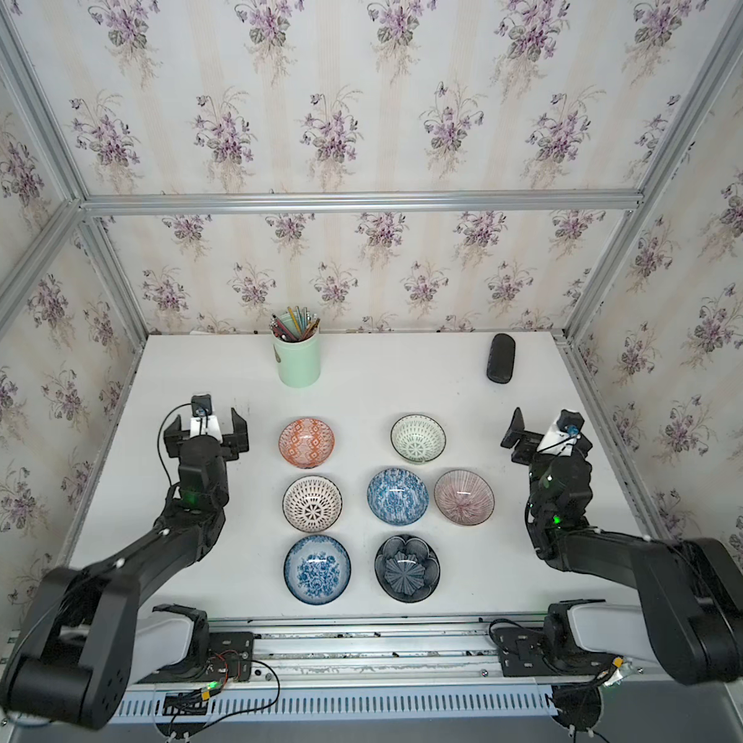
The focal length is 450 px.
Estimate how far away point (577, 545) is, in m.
0.623
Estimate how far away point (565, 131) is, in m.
0.890
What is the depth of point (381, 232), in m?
1.066
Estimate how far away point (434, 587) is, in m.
0.772
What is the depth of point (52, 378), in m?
0.910
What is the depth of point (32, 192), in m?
0.841
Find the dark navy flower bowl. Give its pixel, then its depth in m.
(408, 569), 0.826 m
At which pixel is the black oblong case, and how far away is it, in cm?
(502, 350), 118.3 cm
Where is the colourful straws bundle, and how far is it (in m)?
(297, 324), 1.072 m
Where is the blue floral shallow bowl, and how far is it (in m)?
(317, 569), 0.833 m
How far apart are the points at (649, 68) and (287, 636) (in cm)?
118.4
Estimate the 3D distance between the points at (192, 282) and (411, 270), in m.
0.555
